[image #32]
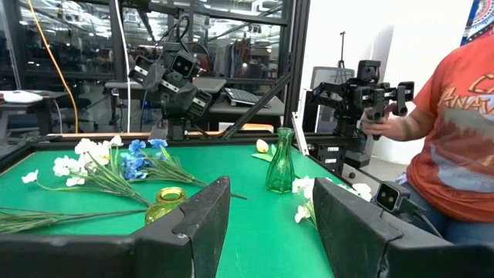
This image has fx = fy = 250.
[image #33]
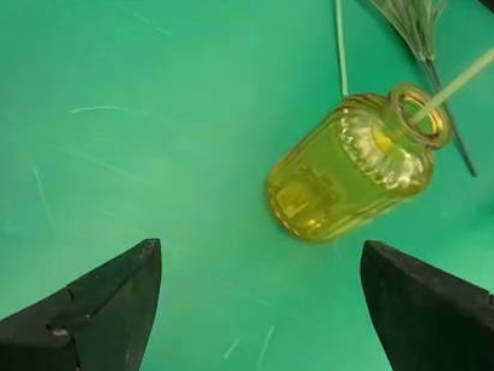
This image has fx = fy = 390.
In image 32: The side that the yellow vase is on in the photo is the left.
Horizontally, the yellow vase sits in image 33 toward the right.
